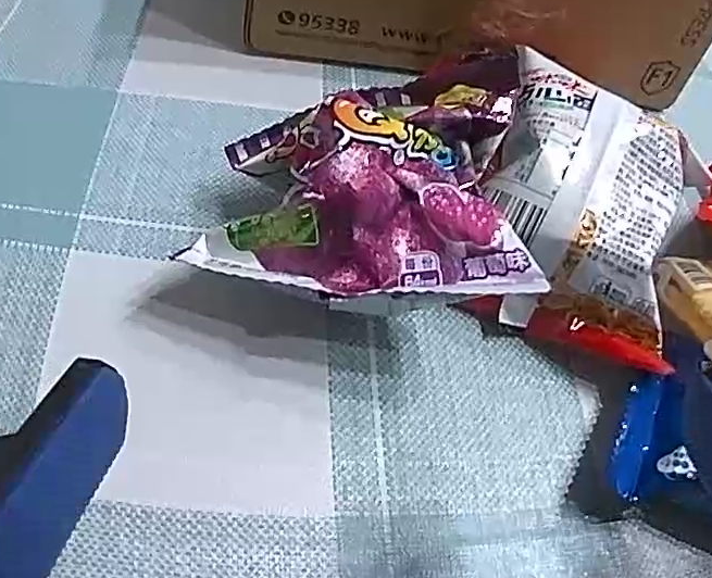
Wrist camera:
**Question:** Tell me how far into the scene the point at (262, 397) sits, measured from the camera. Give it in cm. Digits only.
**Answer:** 18.7

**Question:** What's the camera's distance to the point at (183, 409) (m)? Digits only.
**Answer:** 0.180

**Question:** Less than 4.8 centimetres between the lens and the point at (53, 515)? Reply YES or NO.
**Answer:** NO

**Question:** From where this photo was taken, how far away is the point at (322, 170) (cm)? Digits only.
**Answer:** 17.3

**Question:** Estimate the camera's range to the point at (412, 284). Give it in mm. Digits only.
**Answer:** 177

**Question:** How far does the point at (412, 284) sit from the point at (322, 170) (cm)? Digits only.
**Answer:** 3.8

